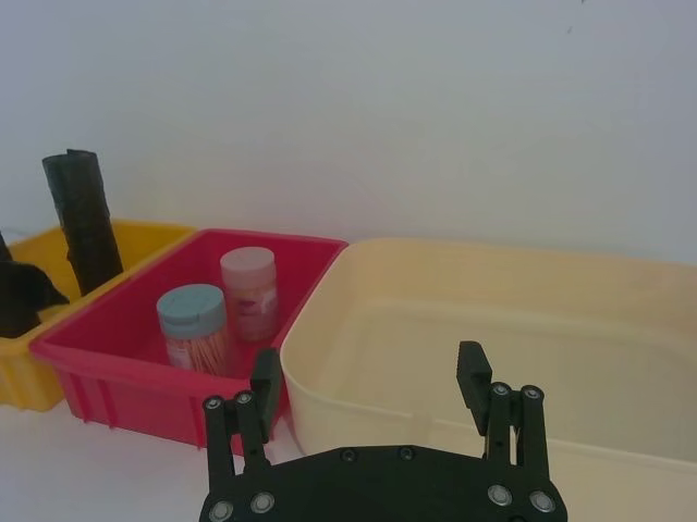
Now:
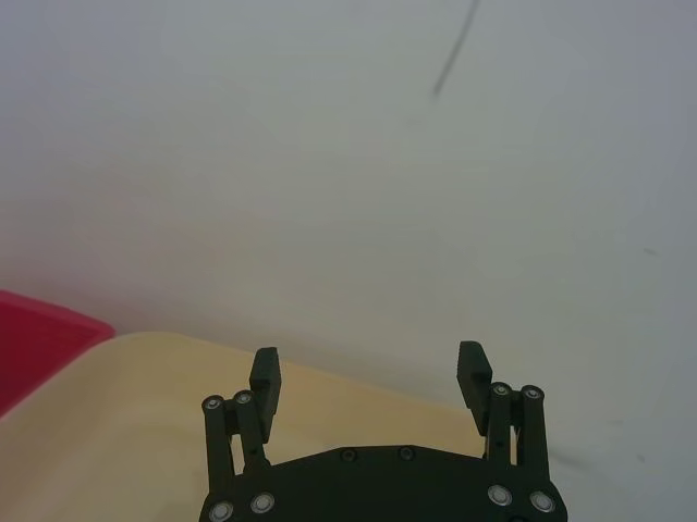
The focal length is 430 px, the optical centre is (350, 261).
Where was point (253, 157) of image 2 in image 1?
[448, 100]
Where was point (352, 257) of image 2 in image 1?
[536, 169]
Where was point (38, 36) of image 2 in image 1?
[282, 42]
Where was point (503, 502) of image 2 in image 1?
on the gripper
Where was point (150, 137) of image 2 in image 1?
[365, 101]
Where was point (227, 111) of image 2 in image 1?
[426, 67]
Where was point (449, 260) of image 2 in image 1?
[625, 155]
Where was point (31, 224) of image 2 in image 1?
[271, 189]
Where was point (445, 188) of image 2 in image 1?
[618, 92]
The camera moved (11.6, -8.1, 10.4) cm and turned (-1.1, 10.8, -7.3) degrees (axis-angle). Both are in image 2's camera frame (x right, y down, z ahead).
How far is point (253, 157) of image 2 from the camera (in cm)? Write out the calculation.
In image 1: (448, 100)
Lens distortion: small
Without the rotation = (448, 100) rotated by (1.1, -10.8, 7.3) degrees = (385, 104)
Disparity in x = 385 - 253 = 132 px
Pixels from centre = 385 - 350 = 35 px
Depth = (focal length · move right - pixels from centre · move ahead) / disparity = (430 · 11.6 - 35 · 10.4) / 132 = (4988 - 364) / 132 = 4624 / 132 = 35.0 cm
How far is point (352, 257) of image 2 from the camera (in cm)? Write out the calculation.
In image 1: (536, 169)
Lens distortion: small
Without the rotation = (536, 169) rotated by (1.1, -10.8, 7.3) degrees = (457, 184)
Disparity in x = 457 - 352 = 105 px
Pixels from centre = 457 - 350 = 107 px
Depth = (focal length · move right - pixels from centre · move ahead) / disparity = (430 · 11.6 - 107 · 10.4) / 105 = (4988 - 1112.8) / 105 = 3875.2 / 105 = 36.9 cm
